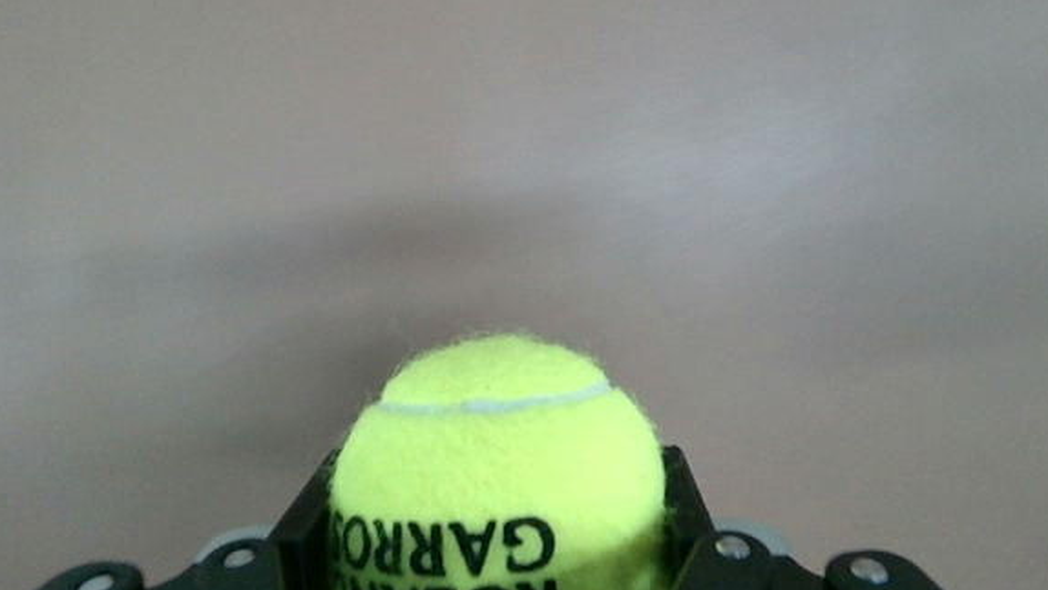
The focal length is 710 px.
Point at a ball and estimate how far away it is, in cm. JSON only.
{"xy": [497, 497], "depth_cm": 11.8}
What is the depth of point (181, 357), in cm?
32.8
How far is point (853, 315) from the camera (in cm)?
32.9
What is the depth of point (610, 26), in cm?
32.6
